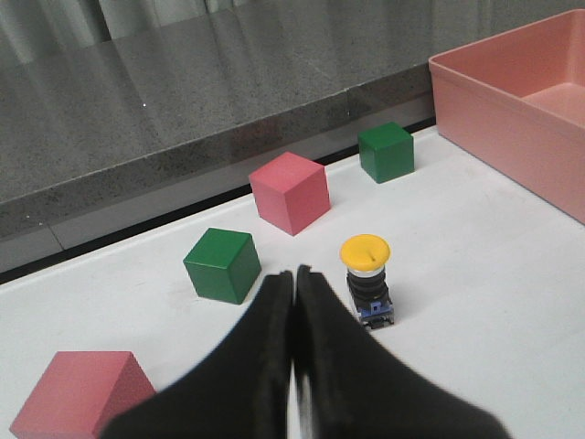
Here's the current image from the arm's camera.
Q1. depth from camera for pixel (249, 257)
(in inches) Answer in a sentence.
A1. Pixel (249, 257) sits about 16.7 inches away.

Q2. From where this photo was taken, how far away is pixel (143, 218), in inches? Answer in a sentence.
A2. The depth is 21.0 inches.

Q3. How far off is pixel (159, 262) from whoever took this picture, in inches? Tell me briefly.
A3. Approximately 19.3 inches.

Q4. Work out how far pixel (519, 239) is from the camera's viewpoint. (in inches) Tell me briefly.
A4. 16.4 inches, roughly.

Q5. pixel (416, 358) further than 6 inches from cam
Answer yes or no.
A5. yes

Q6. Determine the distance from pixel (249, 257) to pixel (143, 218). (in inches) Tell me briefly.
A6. Around 7.0 inches.

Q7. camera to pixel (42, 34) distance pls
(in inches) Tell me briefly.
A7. Close to 38.4 inches.

